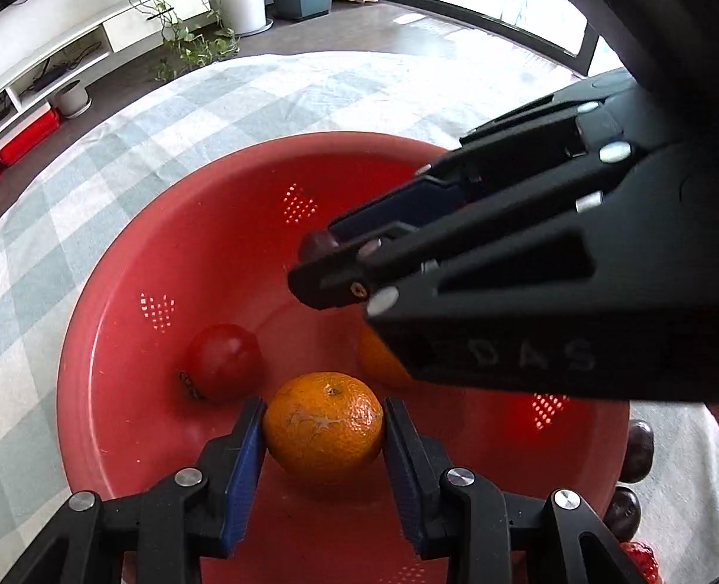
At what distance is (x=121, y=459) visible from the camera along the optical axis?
0.297 ft

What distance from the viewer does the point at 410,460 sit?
8.2 centimetres

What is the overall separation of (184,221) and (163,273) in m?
0.023

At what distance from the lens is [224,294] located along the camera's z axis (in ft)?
0.521

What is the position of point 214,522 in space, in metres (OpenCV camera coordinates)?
(-0.029, 0.048, 0.060)

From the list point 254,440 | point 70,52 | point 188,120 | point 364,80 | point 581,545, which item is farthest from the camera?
point 70,52

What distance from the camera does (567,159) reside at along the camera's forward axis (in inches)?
3.57

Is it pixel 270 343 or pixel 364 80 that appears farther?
pixel 364 80

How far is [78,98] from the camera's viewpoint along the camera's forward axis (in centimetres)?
117.0

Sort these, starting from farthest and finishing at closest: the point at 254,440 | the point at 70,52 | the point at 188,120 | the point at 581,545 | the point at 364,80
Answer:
the point at 70,52, the point at 364,80, the point at 188,120, the point at 254,440, the point at 581,545

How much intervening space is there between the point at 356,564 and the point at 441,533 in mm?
58

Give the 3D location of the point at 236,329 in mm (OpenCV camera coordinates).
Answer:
(-50, 15, 143)

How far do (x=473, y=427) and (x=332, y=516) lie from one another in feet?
0.217

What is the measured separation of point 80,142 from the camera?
0.264 m

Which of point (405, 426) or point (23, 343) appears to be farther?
point (23, 343)

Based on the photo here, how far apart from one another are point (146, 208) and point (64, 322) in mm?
103

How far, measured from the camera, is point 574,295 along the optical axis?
0.039 meters

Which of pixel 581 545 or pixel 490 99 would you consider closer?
pixel 581 545

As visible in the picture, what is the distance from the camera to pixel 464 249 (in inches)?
2.74

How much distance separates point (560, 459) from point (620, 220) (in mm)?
87

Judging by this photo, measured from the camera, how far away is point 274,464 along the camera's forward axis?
0.428 feet

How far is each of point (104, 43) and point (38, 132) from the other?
522mm

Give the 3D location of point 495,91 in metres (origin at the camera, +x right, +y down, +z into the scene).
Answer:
(0.136, -0.196, 0.301)
